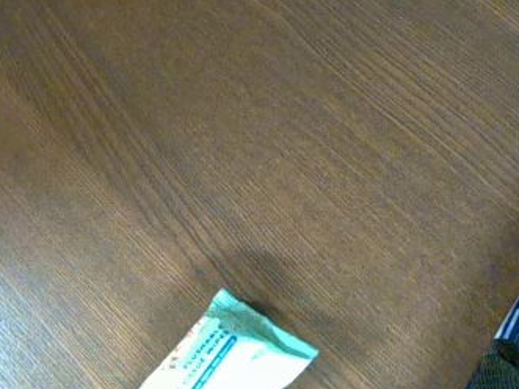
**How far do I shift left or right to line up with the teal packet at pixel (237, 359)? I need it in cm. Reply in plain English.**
The side offset from the fingertips to the teal packet at pixel (237, 359) works out to 0.5 centimetres right.

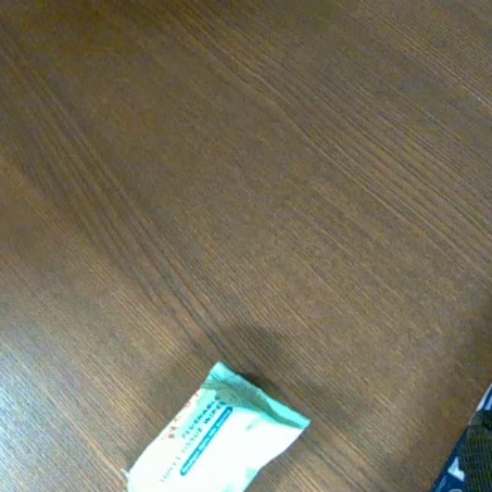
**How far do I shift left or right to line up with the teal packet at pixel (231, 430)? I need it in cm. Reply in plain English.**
The side offset from the fingertips to the teal packet at pixel (231, 430) works out to 0.3 centimetres right.

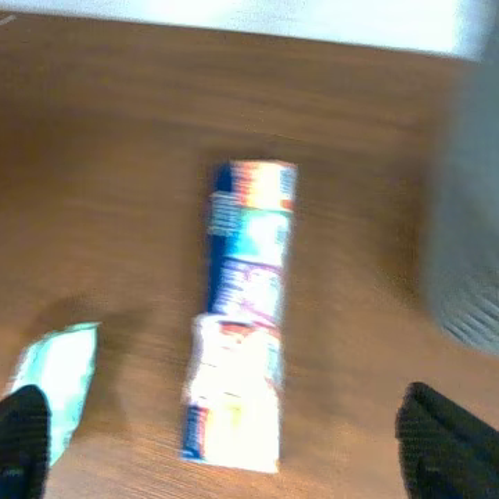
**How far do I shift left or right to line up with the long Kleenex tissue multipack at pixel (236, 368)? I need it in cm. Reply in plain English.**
The side offset from the fingertips to the long Kleenex tissue multipack works out to 0.4 centimetres left.

